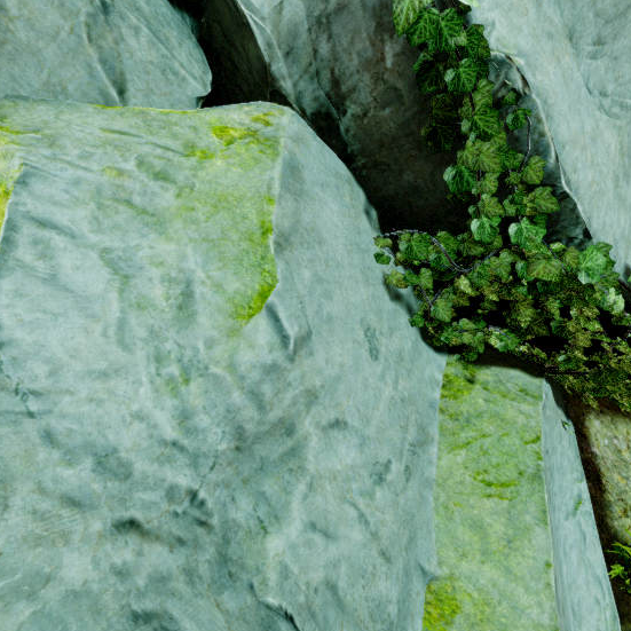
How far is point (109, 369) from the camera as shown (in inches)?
57.9

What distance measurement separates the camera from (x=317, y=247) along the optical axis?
2.03 metres

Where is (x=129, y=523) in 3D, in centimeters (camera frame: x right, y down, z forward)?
(-62, 70, 123)

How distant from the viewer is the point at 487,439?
2651 mm

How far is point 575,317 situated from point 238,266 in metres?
2.24

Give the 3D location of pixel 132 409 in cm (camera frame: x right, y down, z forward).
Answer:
(-72, 37, 145)

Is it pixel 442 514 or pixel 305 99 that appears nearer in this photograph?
pixel 305 99

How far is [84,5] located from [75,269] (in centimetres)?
137

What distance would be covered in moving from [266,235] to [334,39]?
1.13m

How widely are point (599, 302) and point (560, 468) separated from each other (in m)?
1.55

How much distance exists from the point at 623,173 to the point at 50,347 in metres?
3.53

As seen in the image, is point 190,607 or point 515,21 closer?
point 190,607

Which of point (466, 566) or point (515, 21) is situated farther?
point (466, 566)

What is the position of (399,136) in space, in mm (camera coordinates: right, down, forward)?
(509, -1079, 2212)

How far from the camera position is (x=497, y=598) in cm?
210

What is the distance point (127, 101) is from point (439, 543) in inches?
125

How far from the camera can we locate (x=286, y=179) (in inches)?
75.7

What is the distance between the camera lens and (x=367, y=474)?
2036 mm

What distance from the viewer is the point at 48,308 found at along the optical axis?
1.44m

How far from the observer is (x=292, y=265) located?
1823 mm

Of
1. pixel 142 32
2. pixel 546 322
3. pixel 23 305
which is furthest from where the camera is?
pixel 546 322

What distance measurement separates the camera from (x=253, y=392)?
1660 millimetres

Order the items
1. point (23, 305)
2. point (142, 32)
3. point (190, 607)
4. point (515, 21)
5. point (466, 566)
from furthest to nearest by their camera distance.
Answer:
1. point (466, 566)
2. point (142, 32)
3. point (515, 21)
4. point (23, 305)
5. point (190, 607)
